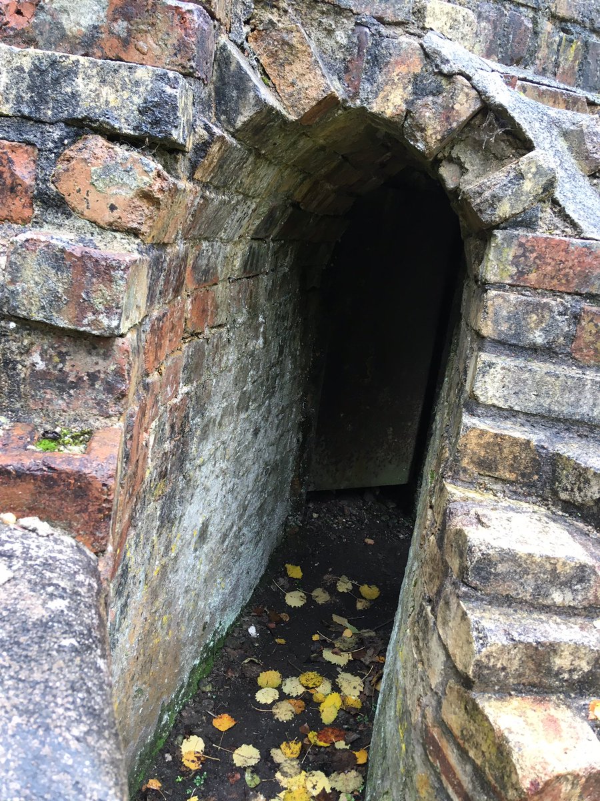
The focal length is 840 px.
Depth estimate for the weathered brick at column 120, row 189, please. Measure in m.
0.870
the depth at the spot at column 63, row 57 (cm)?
86.0
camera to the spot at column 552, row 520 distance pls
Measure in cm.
102.6
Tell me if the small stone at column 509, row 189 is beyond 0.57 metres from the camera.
yes
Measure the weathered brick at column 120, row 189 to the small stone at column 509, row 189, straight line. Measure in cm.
48.1
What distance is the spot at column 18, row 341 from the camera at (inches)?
34.4
